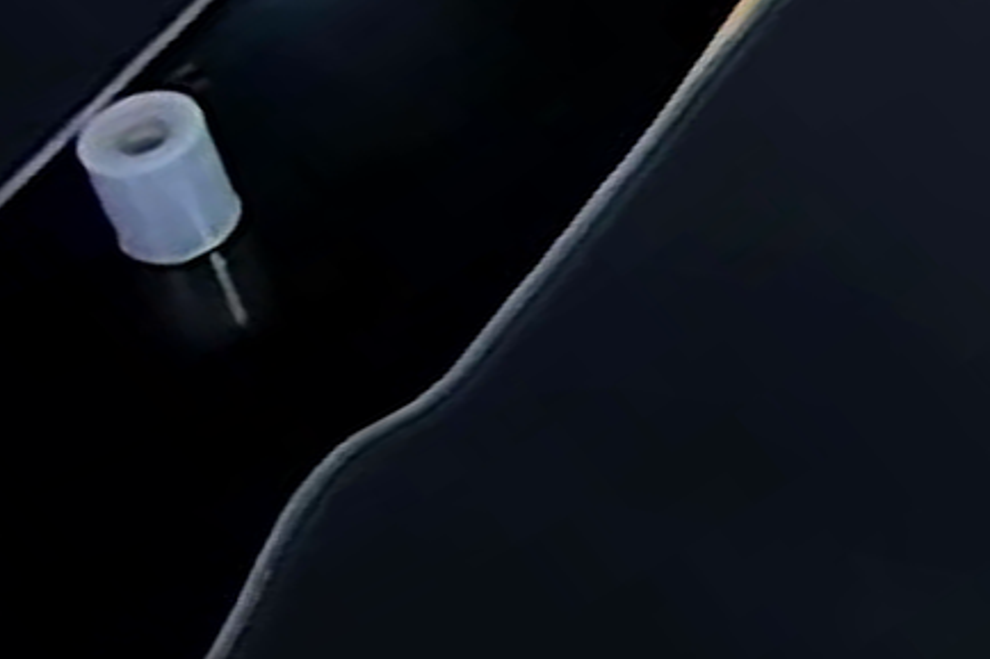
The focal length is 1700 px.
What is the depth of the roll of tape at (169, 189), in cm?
91.3
